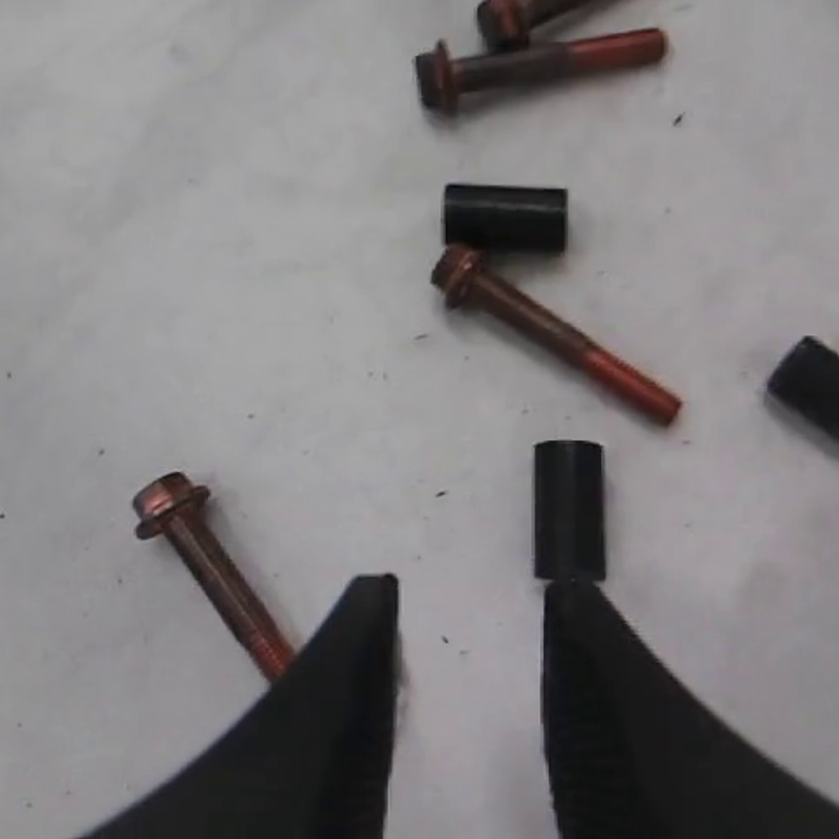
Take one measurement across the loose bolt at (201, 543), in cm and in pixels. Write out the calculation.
Actual size: about 5.3 cm
Edges: (148, 485), (291, 643)
Size in pixels = sqrt((291 - 148)^2 + (643 - 485)^2) = 213 px
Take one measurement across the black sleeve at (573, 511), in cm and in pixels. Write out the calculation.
Actual size: about 1.7 cm
Edges: (533, 511), (603, 511)
Size in pixels = 603 - 533 = 70 px
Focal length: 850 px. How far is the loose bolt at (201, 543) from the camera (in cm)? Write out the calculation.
Depth = focal length * actual size / size in pixels = 850 * 5.3 / 213 = 21.2 cm
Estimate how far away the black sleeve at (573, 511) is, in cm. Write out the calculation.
Depth = focal length * actual size / size in pixels = 850 * 1.7 / 70 = 20.6 cm
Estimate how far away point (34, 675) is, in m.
0.214
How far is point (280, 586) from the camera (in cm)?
21.7
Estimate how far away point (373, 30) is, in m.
0.255
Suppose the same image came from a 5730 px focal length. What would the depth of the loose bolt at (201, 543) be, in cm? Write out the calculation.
Depth = focal length * actual size / size in pixels = 5730 * 5.3 / 213 = 142.6 cm
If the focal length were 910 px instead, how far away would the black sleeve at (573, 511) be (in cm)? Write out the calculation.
Depth = focal length * actual size / size in pixels = 910 * 1.7 / 70 = 22.1 cm
